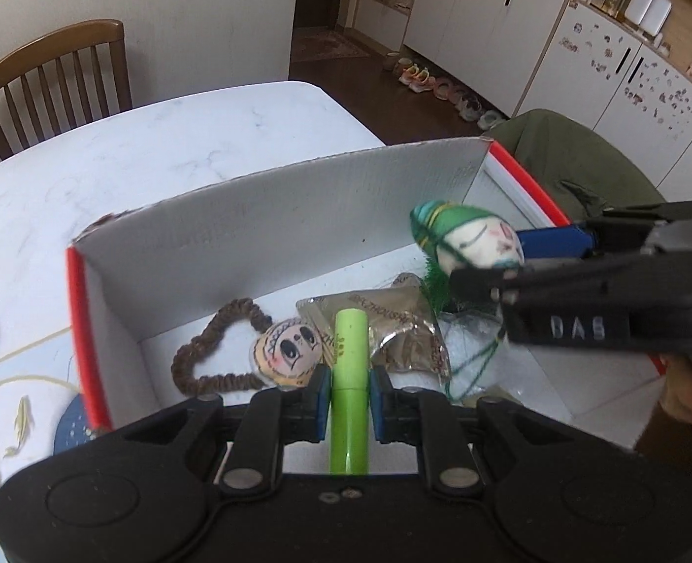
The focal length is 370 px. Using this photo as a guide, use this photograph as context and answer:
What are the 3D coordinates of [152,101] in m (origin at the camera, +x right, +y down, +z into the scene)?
(-0.615, -0.573, 0.950)

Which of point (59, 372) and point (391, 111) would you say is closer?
point (59, 372)

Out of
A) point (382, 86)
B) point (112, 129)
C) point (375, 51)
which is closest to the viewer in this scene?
point (112, 129)

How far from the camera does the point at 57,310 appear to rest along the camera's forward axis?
0.743ft

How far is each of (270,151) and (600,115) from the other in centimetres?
163.6

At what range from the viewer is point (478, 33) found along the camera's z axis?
1.590m

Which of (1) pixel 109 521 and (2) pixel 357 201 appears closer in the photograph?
(1) pixel 109 521

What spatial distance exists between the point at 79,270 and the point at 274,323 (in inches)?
5.55

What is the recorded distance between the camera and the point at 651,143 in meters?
1.075

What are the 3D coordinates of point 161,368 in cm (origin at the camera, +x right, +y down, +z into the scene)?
(-12.4, 5.8, 22.0)

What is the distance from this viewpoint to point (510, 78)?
1.575 metres

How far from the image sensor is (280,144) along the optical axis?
0.367 metres

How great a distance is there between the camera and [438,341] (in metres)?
0.213

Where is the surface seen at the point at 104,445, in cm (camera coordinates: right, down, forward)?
(-5.1, 3.4, 5.9)

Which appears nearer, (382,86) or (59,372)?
(59,372)

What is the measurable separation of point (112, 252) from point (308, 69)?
7.483ft

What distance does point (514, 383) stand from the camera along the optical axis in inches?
9.88

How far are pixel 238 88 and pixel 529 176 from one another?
383 mm

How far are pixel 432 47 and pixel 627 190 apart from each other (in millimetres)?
1967

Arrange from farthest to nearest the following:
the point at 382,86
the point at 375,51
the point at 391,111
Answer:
the point at 375,51 > the point at 382,86 > the point at 391,111

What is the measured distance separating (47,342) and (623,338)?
0.340m

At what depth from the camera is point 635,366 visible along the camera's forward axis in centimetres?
17.8

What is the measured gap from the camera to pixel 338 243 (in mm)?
260
